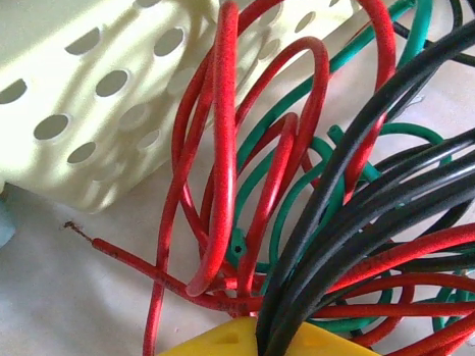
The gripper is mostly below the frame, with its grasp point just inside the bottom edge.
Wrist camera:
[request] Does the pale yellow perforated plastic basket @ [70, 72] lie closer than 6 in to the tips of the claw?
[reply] Yep.
